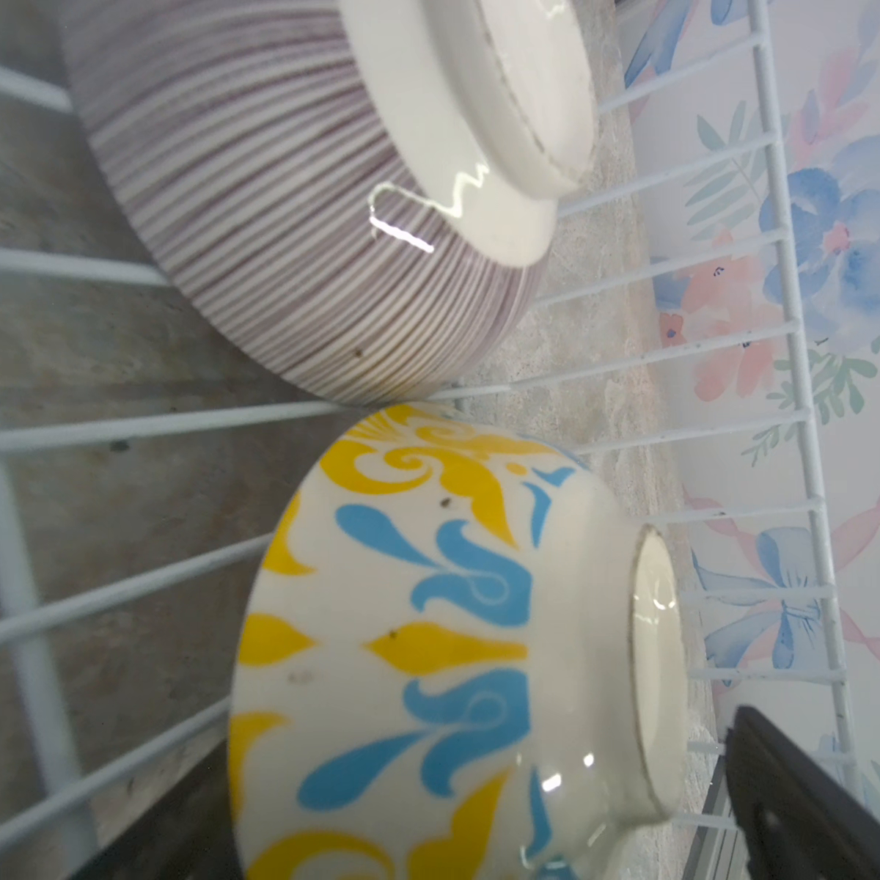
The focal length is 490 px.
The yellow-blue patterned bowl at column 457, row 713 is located 1.5 inches from the end effector's fingertips.
